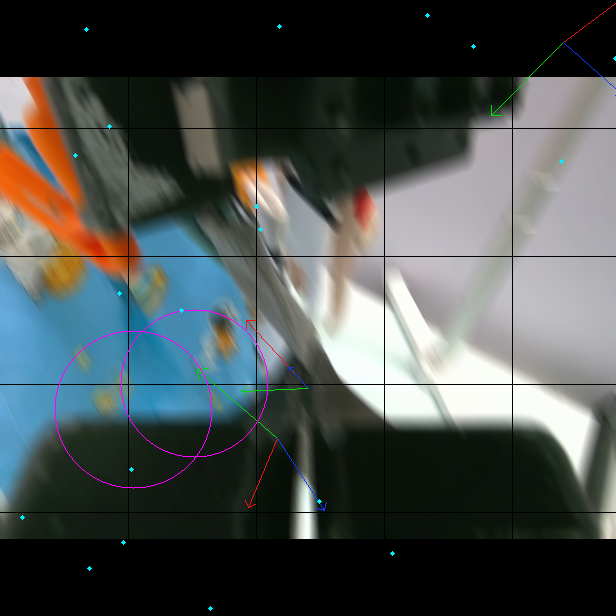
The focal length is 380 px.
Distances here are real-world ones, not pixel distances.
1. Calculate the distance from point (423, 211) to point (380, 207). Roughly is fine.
71 mm.
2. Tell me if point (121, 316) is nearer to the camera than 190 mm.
No.
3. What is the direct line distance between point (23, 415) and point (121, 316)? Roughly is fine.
94 mm.
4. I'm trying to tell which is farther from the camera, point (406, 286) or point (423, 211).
Point (406, 286).
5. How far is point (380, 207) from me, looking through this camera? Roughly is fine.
579 mm.
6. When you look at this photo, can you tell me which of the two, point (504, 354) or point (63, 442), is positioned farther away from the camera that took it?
Point (504, 354).
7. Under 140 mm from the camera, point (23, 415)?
No.
